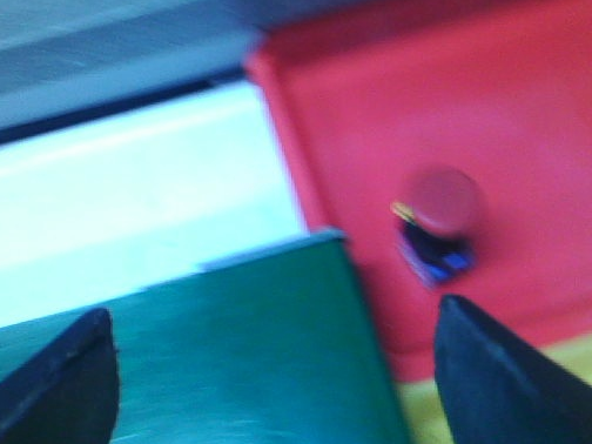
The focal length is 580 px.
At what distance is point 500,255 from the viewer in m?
0.360

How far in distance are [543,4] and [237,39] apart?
0.746ft

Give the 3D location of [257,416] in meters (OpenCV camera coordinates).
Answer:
(-0.017, 0.087, 0.265)

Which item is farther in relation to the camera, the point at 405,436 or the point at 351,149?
the point at 351,149

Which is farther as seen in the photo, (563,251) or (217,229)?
(217,229)

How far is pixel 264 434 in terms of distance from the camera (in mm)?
262

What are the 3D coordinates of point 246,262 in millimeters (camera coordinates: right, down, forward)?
(-26, 21, 296)

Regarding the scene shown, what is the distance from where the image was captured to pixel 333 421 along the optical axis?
0.262m

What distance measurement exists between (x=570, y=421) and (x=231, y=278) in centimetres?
22.7

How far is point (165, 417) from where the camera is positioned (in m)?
0.268

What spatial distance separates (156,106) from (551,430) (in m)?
0.401

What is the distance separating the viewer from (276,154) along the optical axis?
40.9 cm

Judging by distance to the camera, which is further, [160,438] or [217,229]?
[217,229]

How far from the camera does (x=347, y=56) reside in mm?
425

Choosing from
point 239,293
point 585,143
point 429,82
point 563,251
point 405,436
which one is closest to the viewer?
point 405,436

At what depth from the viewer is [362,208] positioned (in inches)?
15.08

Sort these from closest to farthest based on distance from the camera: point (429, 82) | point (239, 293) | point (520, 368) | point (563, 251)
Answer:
point (520, 368) < point (239, 293) < point (563, 251) < point (429, 82)

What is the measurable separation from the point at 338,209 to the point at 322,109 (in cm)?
8.1

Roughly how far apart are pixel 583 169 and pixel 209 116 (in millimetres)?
255

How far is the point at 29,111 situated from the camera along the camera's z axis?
1.364ft

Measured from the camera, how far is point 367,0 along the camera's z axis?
0.394 m

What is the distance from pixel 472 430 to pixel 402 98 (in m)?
0.341

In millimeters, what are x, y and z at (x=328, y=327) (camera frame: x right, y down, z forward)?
(15, 50, 280)
